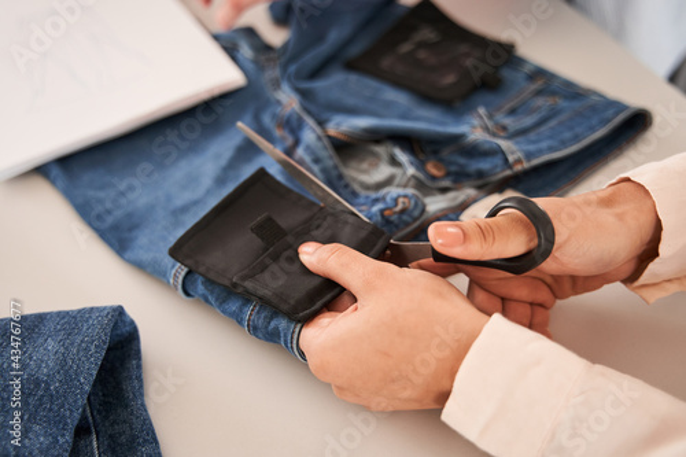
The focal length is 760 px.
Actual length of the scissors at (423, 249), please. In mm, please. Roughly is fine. About 192 mm.
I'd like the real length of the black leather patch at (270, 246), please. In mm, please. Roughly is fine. About 118 mm.
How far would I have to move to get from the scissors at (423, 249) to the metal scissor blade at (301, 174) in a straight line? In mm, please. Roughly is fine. About 90 mm.
